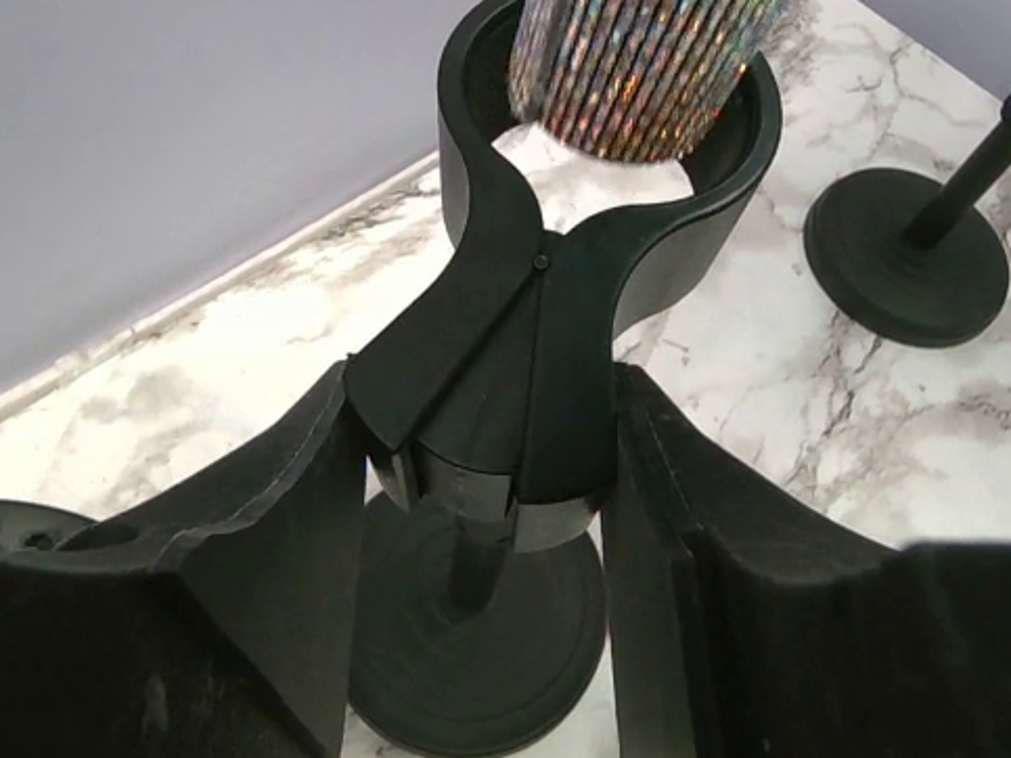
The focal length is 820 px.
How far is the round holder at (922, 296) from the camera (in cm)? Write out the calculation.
Real span ~ 10.8 cm
Edge pixels: (821, 195), (990, 322)
Apparent span = sqrt((990 - 821)**2 + (322 - 195)**2) = 211 px
Distance from the camera = focal length * real span / apparent span = 820 * 10.8 / 211 = 42.0 cm
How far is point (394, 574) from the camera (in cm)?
30.8
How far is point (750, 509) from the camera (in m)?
0.08
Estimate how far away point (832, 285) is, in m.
0.42
